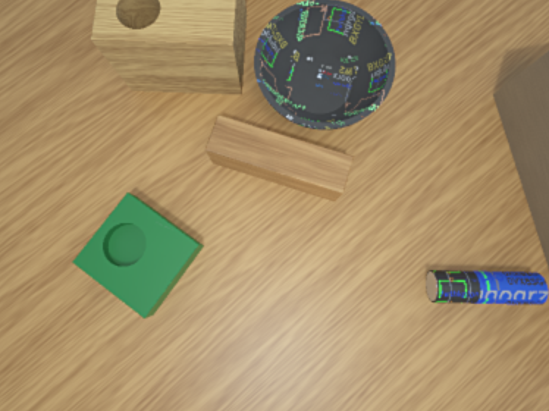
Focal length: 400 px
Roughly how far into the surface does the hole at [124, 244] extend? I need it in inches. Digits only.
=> 0.3
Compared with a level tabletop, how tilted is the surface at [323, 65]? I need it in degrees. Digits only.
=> 0
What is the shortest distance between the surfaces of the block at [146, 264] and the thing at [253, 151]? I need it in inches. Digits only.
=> 2.0
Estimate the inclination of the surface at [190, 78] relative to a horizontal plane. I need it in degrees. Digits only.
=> 90
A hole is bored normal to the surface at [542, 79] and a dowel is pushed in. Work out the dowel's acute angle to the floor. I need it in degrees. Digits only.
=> 0
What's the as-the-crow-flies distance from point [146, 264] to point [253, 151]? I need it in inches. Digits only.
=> 4.0
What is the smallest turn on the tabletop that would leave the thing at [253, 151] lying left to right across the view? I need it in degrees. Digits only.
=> 18
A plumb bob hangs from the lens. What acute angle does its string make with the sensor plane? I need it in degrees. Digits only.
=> 81
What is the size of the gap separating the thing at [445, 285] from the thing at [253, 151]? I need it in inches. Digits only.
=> 3.0
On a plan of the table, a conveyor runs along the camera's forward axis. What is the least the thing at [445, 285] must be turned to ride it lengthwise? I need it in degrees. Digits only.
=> 90
